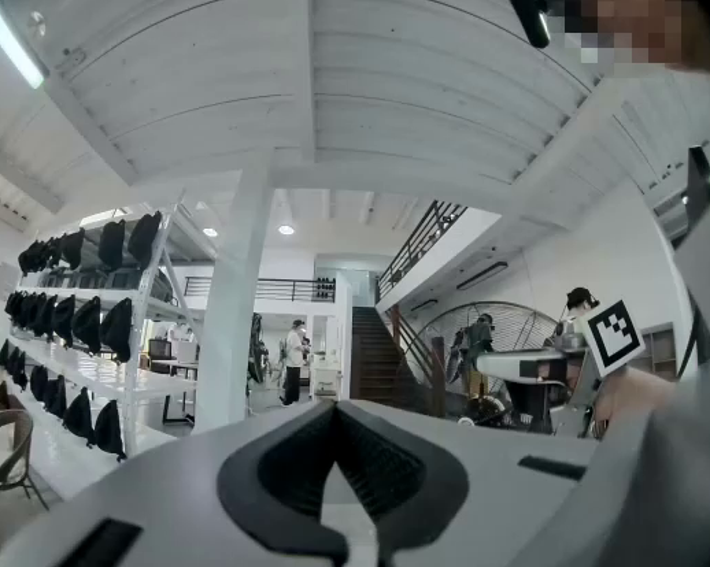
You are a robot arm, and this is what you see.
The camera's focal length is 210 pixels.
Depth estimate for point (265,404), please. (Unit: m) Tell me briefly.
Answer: The estimated depth of point (265,404) from the camera is 3.221 m.
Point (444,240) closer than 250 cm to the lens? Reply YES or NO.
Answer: NO
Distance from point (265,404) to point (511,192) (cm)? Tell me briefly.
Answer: Measured in 3D, the distance from point (511,192) to point (265,404) is 483.9 cm.
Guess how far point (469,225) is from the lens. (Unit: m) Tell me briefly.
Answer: Relative to the camera, point (469,225) sits at a depth of 2.715 m.
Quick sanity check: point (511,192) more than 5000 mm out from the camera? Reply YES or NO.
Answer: NO
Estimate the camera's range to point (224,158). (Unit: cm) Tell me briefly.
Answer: Relative to the camera, point (224,158) sits at a depth of 147.2 cm.
